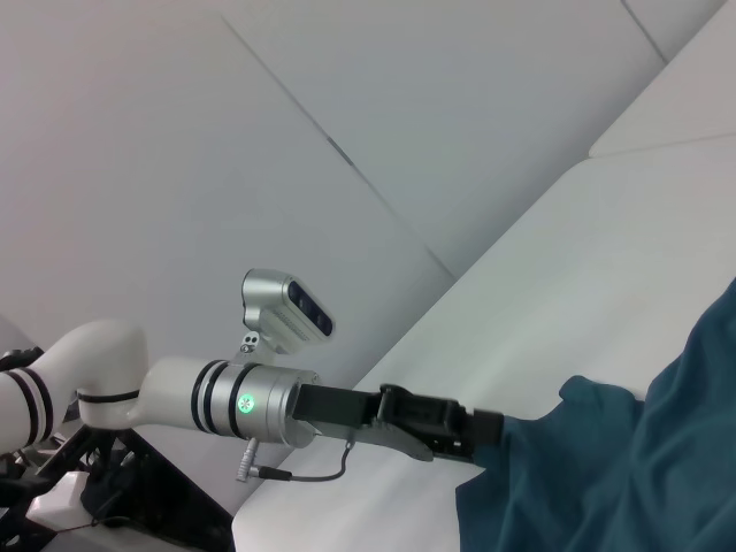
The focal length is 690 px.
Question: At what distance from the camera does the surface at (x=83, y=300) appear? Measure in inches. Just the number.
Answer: 31

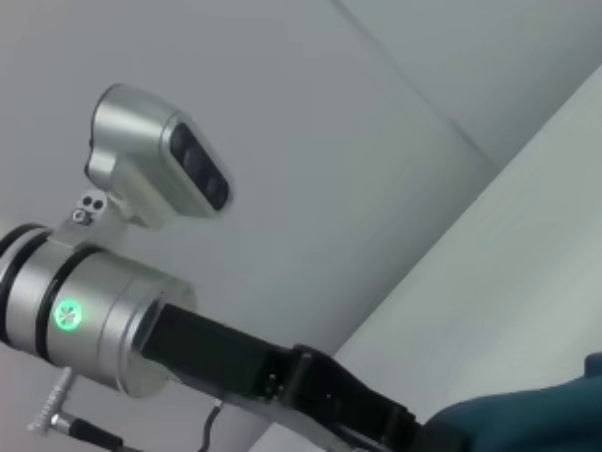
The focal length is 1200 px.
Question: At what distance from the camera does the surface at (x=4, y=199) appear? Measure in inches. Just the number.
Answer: 32

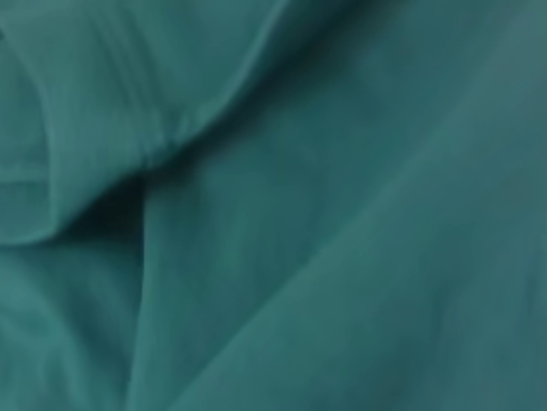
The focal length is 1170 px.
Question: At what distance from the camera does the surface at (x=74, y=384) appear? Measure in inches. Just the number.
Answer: 11

